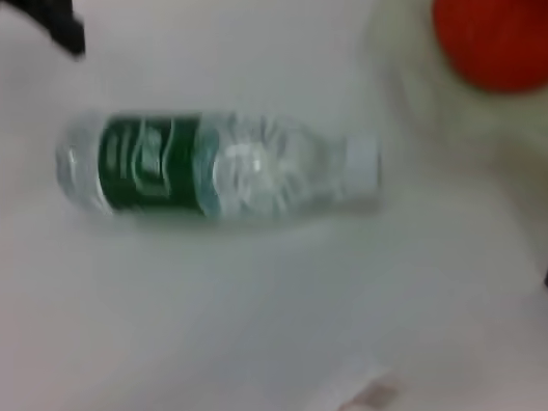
1. what is distance of the point at (x=432, y=212) to the camera
It's 13.9 inches away.
2. What's the depth of the point at (x=525, y=35) in this frame?
Roughly 13.9 inches.
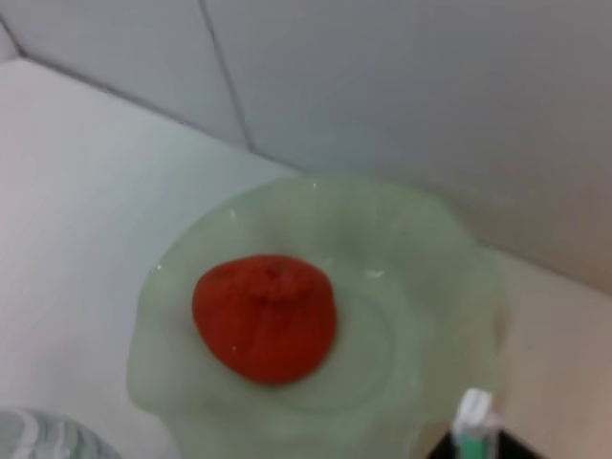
3. what is distance of the point at (x=425, y=242) to the camera
It's 15.1 inches away.
4. What's the depth of the point at (x=114, y=427) in this frame?
Roughly 14.6 inches.
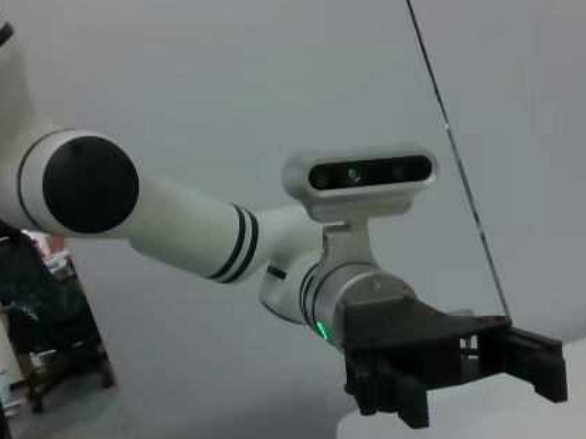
5. what is distance of the point at (x=138, y=24) to the camera
It's 32.4 inches away.
6. What's the depth of the point at (x=123, y=136) in this frame?
Roughly 33.2 inches.
